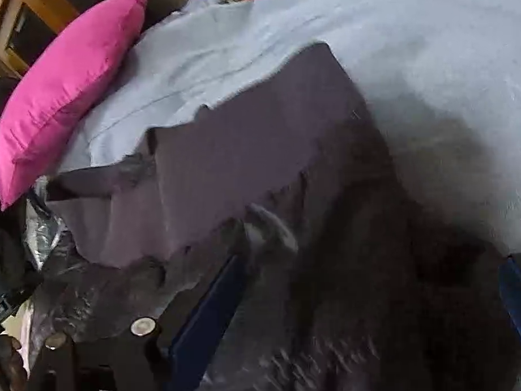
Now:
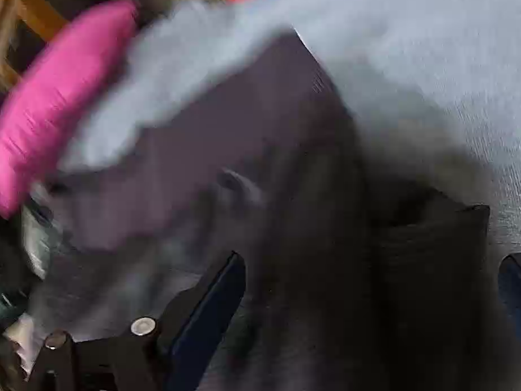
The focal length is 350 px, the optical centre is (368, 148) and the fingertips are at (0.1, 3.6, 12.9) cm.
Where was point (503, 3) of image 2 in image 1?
out of view
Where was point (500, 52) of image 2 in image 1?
out of view
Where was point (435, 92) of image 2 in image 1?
[479, 123]
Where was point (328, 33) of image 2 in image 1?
[359, 45]
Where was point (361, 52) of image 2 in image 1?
[397, 70]
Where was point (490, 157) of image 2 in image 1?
out of view
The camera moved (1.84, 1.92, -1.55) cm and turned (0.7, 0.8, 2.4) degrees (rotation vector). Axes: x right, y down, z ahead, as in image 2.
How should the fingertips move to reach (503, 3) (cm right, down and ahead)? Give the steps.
In image 1: out of view, so can't triangulate
Estimated depth ≈ 21.5 cm
Right of the camera ≈ 9.3 cm
Down from the camera ≈ -10.0 cm
From the fingertips = (right, down, depth) - fingertips = (9.3, -10.0, 21.5) - (0.1, 3.6, 12.9) = (9.2, -13.6, 8.6) cm
Between the fingers? no
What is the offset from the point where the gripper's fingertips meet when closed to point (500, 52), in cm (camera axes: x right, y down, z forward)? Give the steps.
In image 1: out of view, so can't triangulate
Estimated depth ≈ 19.5 cm
Right of the camera ≈ 7.9 cm
Down from the camera ≈ -5.8 cm
From the fingertips = (right, down, depth) - fingertips = (7.9, -5.8, 19.5) - (0.1, 3.6, 12.9) = (7.8, -9.4, 6.6) cm
Between the fingers? no
